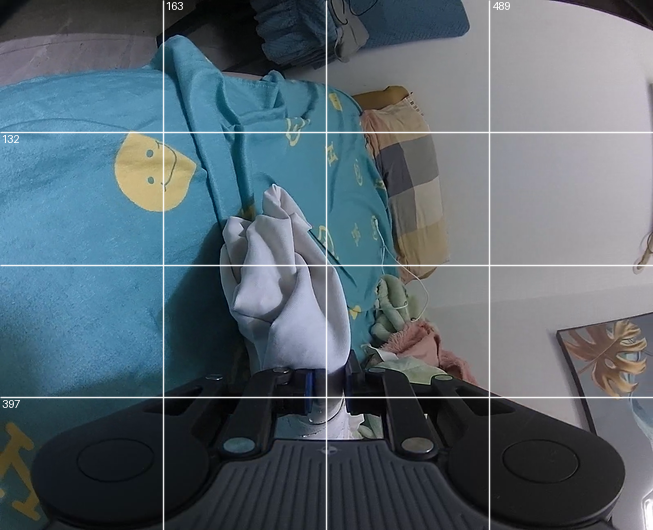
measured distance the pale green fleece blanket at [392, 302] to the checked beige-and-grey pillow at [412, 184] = 43.9cm
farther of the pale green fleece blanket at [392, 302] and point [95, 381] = the pale green fleece blanket at [392, 302]
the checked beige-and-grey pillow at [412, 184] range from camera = 100.8cm
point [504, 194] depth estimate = 116.6cm
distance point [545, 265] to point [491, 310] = 38.2cm
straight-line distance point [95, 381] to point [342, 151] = 60.7cm
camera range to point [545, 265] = 127.2cm
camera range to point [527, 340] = 117.5cm
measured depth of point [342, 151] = 60.4cm
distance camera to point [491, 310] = 142.5cm
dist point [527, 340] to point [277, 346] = 142.5cm
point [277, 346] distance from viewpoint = 12.5cm
